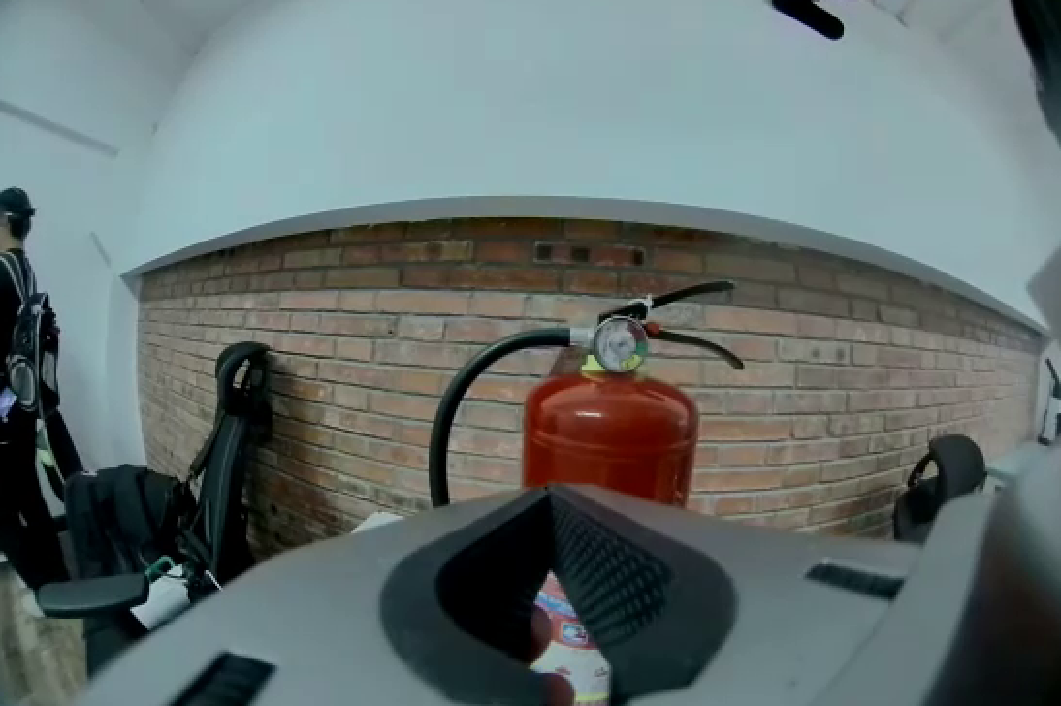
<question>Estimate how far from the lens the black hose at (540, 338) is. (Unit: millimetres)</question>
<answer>about 212 mm</answer>
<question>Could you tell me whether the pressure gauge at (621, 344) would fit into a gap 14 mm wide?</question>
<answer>no</answer>
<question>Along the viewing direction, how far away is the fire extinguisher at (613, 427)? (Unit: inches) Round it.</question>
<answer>about 6 in</answer>
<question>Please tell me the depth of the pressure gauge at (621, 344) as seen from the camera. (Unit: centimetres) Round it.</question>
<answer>about 19 cm</answer>
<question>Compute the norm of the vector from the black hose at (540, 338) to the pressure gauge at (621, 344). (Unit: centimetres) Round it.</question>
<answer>about 6 cm</answer>
